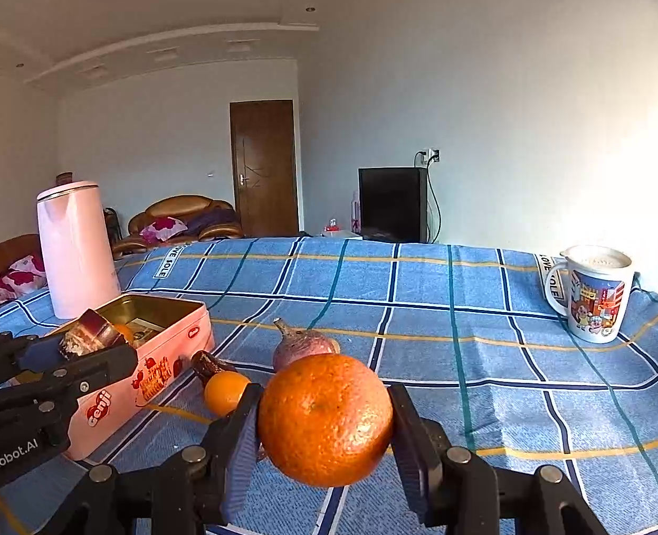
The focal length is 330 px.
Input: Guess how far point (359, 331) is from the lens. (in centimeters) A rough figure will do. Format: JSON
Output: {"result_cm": 34}
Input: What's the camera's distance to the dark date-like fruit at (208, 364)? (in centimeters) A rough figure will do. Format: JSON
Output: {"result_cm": 23}
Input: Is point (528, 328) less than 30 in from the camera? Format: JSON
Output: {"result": true}
